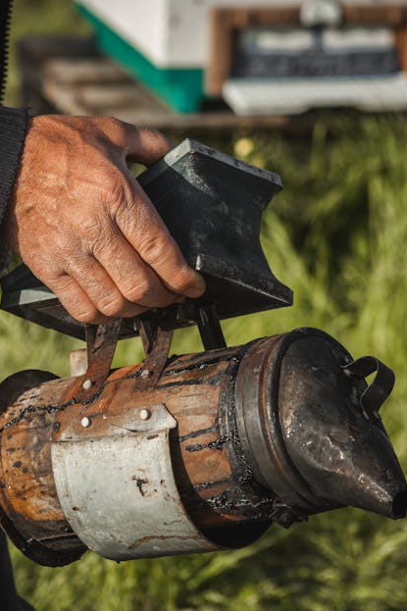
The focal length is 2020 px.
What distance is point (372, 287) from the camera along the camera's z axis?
23.2ft

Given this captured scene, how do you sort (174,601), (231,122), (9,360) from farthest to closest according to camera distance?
(231,122) > (9,360) > (174,601)

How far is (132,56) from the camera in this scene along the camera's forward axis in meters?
8.63

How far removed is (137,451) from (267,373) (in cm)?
23

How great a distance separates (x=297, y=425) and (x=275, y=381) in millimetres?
82

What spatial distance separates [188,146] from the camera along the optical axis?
297 cm

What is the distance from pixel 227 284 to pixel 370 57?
16.5 feet

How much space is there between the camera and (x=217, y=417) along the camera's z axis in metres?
2.82

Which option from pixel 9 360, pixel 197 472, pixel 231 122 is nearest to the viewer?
pixel 197 472

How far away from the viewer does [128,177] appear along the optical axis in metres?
2.86

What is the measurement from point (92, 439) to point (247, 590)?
2847mm

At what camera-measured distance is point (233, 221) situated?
3082 mm

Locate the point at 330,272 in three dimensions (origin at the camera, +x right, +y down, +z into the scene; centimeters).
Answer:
(50, -13, 790)

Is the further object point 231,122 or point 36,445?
point 231,122

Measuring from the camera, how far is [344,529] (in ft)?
19.8

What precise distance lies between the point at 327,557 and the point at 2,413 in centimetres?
299

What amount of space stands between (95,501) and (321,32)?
5.01 m

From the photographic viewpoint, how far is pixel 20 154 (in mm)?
2910

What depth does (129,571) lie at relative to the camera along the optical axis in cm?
543

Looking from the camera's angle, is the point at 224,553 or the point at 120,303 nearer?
the point at 120,303

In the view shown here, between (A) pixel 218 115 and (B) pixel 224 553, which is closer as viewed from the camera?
(B) pixel 224 553

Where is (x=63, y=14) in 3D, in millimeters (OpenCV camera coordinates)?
(-1216, -2525, 17506)

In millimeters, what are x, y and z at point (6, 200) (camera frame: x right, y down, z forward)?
(-283, -151, 2901)
